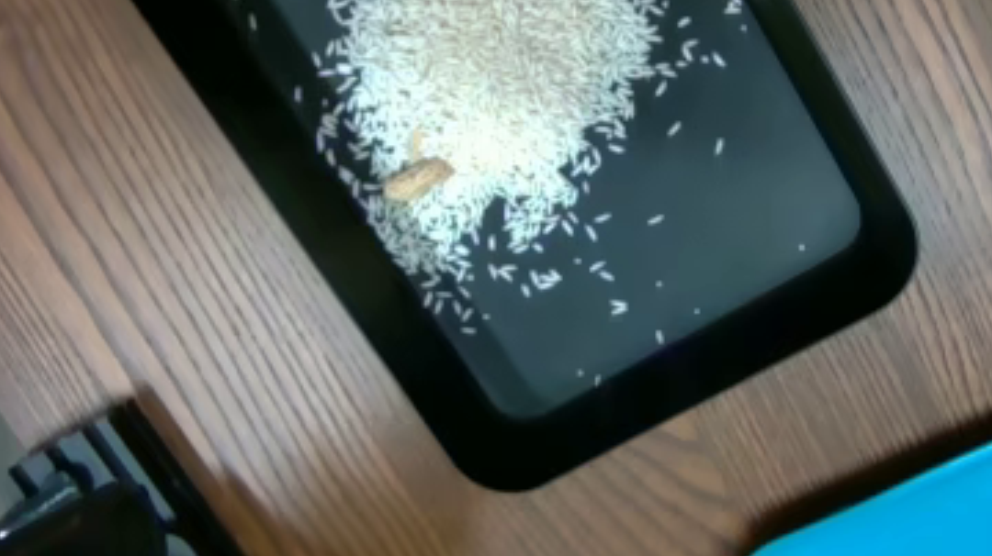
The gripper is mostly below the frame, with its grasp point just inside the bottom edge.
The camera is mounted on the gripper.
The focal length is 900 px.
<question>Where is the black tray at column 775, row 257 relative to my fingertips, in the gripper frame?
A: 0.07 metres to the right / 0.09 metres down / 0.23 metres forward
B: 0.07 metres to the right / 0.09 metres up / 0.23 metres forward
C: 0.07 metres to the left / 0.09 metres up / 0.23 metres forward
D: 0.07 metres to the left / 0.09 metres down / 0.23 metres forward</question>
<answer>A: 0.07 metres to the right / 0.09 metres down / 0.23 metres forward</answer>
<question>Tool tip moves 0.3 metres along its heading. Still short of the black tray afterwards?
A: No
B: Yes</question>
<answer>A: No</answer>
